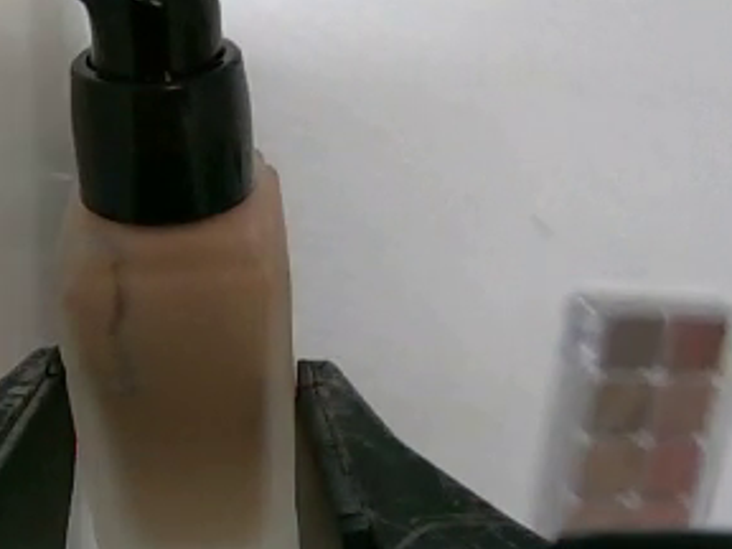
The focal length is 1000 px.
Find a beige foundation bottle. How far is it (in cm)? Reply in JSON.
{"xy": [176, 285], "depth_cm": 13.0}
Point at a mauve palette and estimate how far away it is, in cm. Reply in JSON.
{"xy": [651, 367], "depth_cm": 29.8}
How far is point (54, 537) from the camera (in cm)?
12.6
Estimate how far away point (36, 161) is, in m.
0.27
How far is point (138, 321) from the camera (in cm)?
13.2
